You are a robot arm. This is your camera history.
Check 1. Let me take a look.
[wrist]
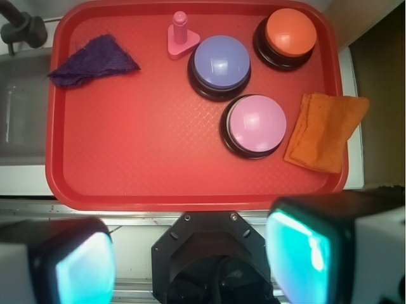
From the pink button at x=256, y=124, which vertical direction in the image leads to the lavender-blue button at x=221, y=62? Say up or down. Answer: up
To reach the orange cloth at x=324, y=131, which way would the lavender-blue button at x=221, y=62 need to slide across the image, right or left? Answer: right
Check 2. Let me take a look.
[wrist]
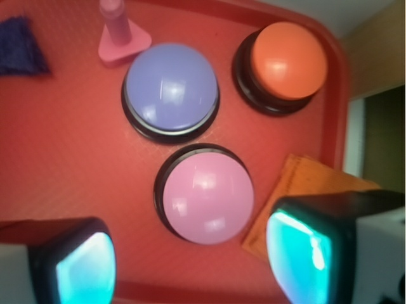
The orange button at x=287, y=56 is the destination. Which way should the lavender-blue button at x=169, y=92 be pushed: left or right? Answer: right
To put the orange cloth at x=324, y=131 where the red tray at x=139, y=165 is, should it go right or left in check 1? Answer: left
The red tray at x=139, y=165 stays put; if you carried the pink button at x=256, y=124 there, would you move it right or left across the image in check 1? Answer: left
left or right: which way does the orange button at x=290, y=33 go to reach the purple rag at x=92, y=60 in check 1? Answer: left
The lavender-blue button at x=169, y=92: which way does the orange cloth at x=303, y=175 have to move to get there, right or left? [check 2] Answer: left
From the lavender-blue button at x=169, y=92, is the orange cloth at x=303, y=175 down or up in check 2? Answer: down
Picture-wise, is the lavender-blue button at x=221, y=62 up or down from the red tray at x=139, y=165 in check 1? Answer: up
